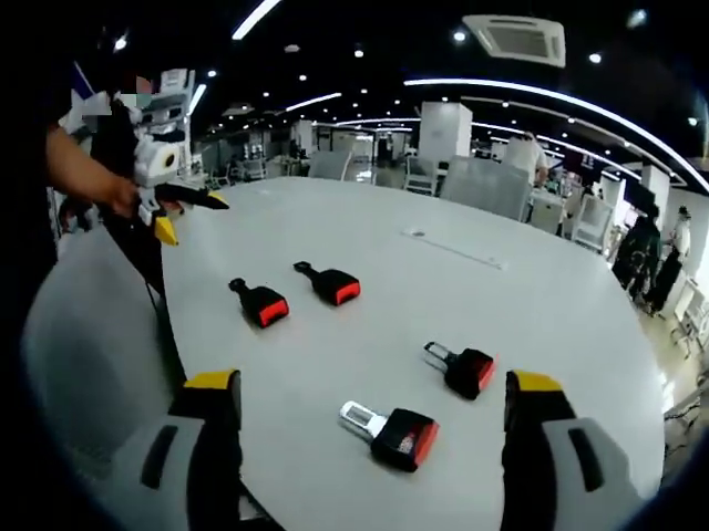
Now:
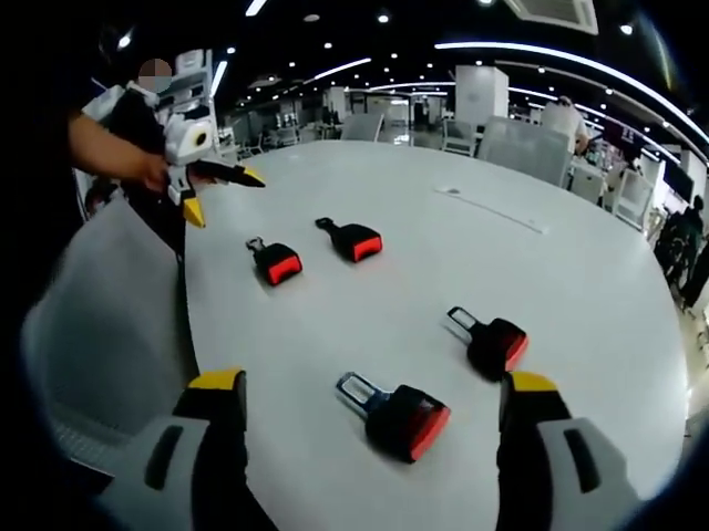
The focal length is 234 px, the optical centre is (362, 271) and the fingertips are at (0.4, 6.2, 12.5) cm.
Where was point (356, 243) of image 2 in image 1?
[337, 289]
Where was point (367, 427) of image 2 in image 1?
[371, 446]
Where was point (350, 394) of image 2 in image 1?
[352, 420]
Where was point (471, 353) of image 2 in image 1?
[448, 379]
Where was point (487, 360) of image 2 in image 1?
[463, 383]
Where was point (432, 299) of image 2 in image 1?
[408, 336]
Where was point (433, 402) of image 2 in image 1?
[425, 419]
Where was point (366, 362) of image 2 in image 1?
[358, 393]
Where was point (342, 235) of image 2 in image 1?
[322, 279]
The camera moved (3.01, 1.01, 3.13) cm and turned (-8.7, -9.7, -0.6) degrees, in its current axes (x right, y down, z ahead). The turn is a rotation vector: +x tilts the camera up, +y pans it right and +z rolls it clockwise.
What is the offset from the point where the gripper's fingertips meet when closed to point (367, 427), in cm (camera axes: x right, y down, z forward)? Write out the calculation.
Same point in image 1: (371, 446)
Lens distortion: noticeable, but triangulation still works here
Without the rotation = (371, 446) rotated by (8.7, 9.7, 0.6) degrees = (407, 399)
Disparity in x = 407 - 367 = 40 px
Pixels from centre = 407 - 362 = 45 px
Depth = (focal length * move right - pixels from centre * move ahead) / disparity = (234 * 3.01 - 45 * 3.13) / 40 = (704.34 - 140.85) / 40 = 563.49 / 40 = 14.1 cm
Right of the camera ~ 0.3 cm
Down from the camera ~ 11.2 cm
Offset = (right, down, depth) - fingertips = (0.3, 11.2, 14.1) - (0.4, 6.2, 12.5) = (-0.1, 5.0, 1.6) cm
If I closed now, would that point be between the fingertips? no
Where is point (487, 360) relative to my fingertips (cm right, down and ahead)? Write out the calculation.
Same point in image 1: (463, 383)
Lens distortion: too large to triangulate
Depth ~ 16.8 cm
Right of the camera ~ 10.6 cm
Down from the camera ~ 7.6 cm
Offset = (right, down, depth) - fingertips = (10.6, 7.6, 16.8) - (0.4, 6.2, 12.5) = (10.2, 1.4, 4.3) cm
If I closed now, would that point be between the fingertips? no
